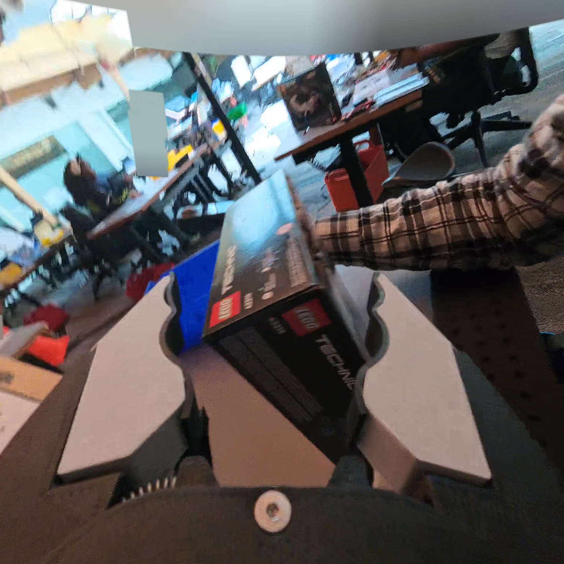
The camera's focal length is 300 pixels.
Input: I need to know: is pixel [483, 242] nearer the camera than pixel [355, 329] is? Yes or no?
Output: no
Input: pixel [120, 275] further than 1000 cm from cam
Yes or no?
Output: no
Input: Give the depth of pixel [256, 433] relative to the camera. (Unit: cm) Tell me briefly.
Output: 39.9 cm or so.
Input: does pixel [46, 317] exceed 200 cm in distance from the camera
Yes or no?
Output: yes
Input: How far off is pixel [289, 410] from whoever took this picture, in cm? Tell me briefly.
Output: Maybe 20.2 cm.
